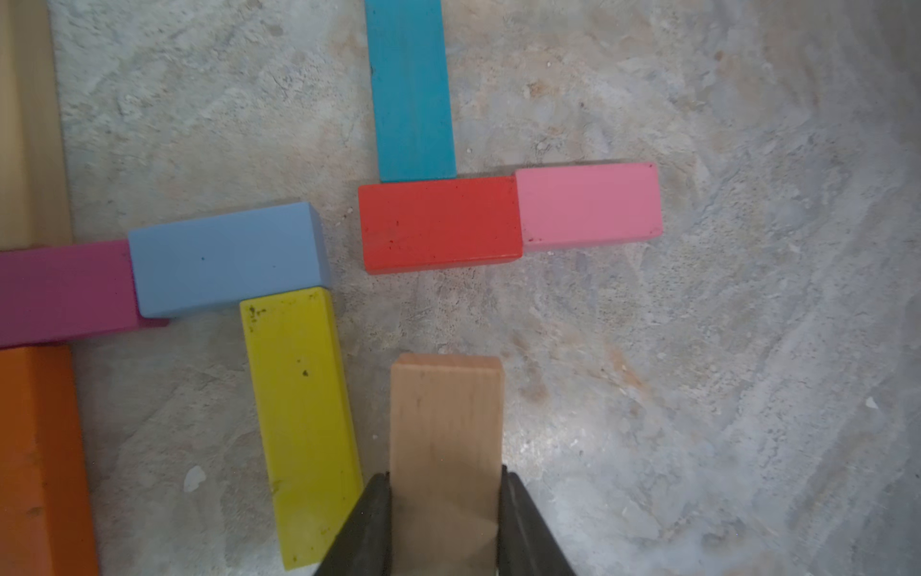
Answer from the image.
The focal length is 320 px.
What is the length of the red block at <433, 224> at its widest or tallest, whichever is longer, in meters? 0.057 meters
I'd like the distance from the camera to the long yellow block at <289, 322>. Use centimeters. 10.9 centimeters
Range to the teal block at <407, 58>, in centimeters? 12.6 centimeters
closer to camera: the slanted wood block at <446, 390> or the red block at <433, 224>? The slanted wood block
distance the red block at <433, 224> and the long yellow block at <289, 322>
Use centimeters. 5.8 centimeters
